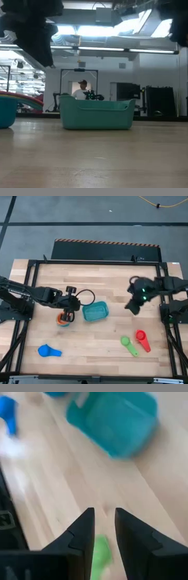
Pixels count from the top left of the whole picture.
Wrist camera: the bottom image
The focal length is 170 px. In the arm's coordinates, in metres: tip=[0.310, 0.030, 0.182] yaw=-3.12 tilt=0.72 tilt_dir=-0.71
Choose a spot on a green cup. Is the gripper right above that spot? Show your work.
Green cup: at (100, 549)
Where the gripper would land: (163, 506)
Error right in the image ≈ -0.105 m
Error up in the image ≈ -0.078 m
Image right, in the arm's axes = (cos(yaw), sin(yaw)) = (cos(-3.12), sin(-3.12)) = (-1.000, -0.022)
Image up, in the arm's axes = (-sin(yaw), cos(yaw)) = (0.022, -1.000)
Move = error right * image right + error up * image up = -0.105 * (-1.000, -0.022) + (-0.078) * (0.022, -1.000) = (0.103, 0.080) m
New position = tip + move = (0.310, 0.030) + (0.103, 0.080) = (0.413, 0.110) m
Distance to move = sqrt(0.103^2 + 0.080^2) = 0.130 m
Lined up (within 0.02 m)? 0.130 >= 0.02, so no
